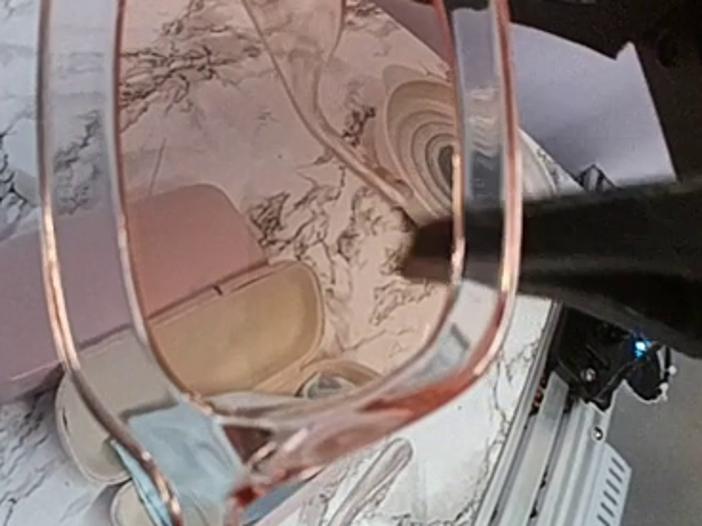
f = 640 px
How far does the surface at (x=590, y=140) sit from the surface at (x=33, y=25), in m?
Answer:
0.563m.
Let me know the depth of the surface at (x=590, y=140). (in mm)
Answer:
681mm.
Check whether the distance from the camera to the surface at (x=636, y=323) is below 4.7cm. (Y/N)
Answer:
N.
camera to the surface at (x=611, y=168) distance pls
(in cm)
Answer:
69.3cm.
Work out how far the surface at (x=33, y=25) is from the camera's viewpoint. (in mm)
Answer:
384mm.
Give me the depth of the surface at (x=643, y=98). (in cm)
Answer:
62.8cm.
